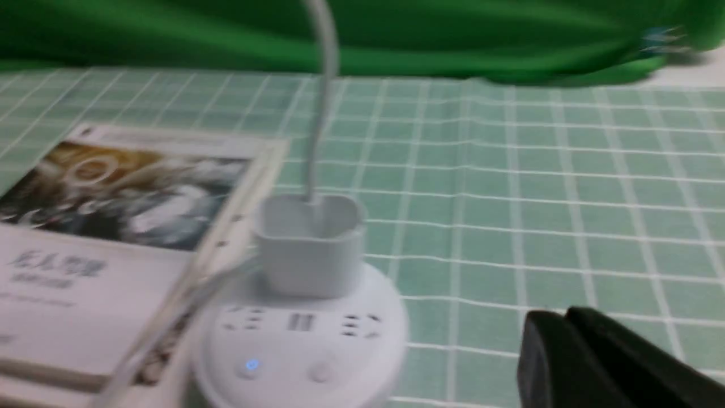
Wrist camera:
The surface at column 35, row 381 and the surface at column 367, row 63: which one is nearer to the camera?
the surface at column 35, row 381
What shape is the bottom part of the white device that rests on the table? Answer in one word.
Round
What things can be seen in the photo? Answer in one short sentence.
There is a white device that looks like a desk lamp base, some books or magazines, a checked green tablecloth, a plain green cloth behind it, and part of a dark gripper.
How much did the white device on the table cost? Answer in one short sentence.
The photo can't show what it cost.
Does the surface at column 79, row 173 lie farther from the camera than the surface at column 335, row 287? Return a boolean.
true
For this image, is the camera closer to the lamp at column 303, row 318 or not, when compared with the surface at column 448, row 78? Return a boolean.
true
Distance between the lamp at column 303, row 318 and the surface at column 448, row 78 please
0.380 m
